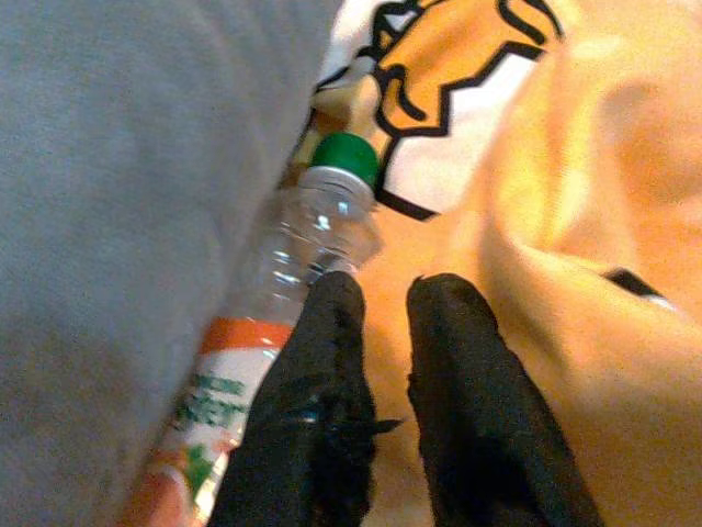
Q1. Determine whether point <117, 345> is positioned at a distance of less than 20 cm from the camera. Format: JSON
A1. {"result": true}

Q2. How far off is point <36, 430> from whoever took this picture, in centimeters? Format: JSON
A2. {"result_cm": 7.6}

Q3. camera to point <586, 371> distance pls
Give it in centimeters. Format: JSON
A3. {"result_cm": 7.7}

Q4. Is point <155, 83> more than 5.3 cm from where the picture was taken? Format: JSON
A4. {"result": true}

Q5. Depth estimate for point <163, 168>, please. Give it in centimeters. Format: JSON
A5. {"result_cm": 9.8}

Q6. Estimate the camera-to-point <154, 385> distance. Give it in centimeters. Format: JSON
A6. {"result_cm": 10.4}

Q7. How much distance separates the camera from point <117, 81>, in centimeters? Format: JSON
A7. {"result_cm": 8.8}

